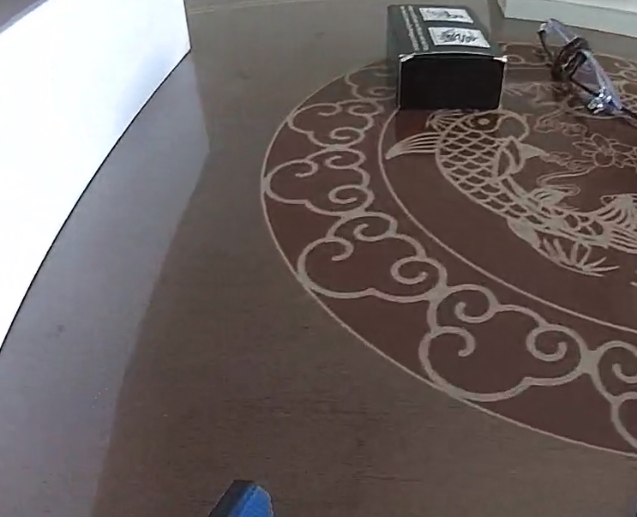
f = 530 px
Q1. Depth of the point at x=227, y=410 from the viewer? Round it. Answer in a sentence.
A1. The point at x=227, y=410 sits 6 inches from the camera.

Q2. The point at x=320, y=418 and the point at x=485, y=195: how much farther off is the second one? Round it. Answer in a sentence.
A2. Taking the point at x=320, y=418 as the reference, the point at x=485, y=195 is farther away by 3 inches.

Q3. Find the distance between the point at x=410, y=202 and the camera. Round it. Answer in a sentence.
A3. From the viewpoint of this photo, the point at x=410, y=202 is 9 inches away.

Q4. Give me the range from the camera to the point at x=106, y=236. Round it. Answer in a sentence.
A4. The picture puts the point at x=106, y=236 at a depth of 9 inches.

Q5. For this image, determine the depth of the point at x=163, y=199. Round it. Answer in a sentence.
A5. Looking through the camera, the point at x=163, y=199 is about 10 inches away.

Q6. Find the distance between the point at x=4, y=292 and the camera. Round it. Answer in a sentence.
A6. The camera sees the point at x=4, y=292 at a depth of 8 inches.

Q7. How distant is the point at x=485, y=195 from the point at x=163, y=199? Round it. Answer in a sentence.
A7. The real-world distance between the point at x=163, y=199 and the point at x=485, y=195 is approximately 6 inches.

Q8. How far apart are the point at x=4, y=292 and the point at x=106, y=236 in real space, point to point? Round it. Answer in a sentence.
A8. The vector from the point at x=4, y=292 to the point at x=106, y=236 has a length of 2 inches.

